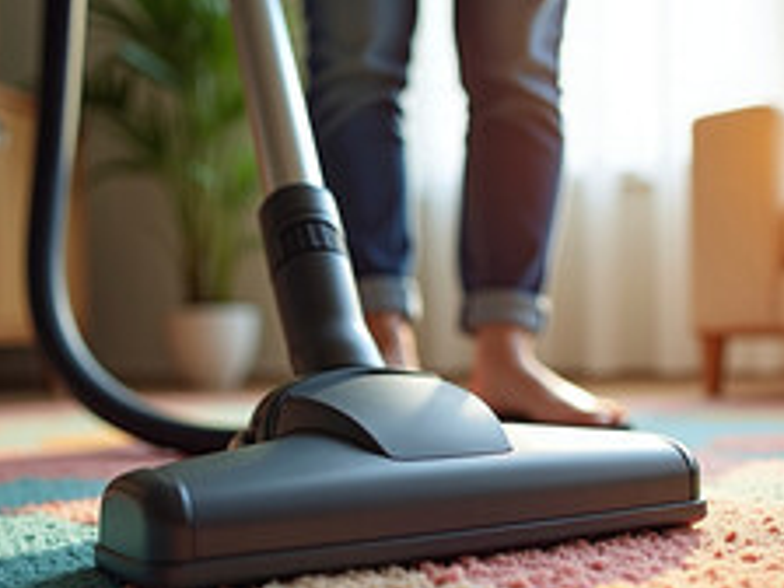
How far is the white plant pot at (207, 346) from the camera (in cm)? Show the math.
Edge pixels: (165, 336), (261, 336)
Physical size ~ 23.1 cm
Apparent size = 261 - 165 = 96 px
Focal length ~ 1060 px
Depth = focal length * physical size / apparent size = 1060 * 23.1 / 96 = 255.1 cm
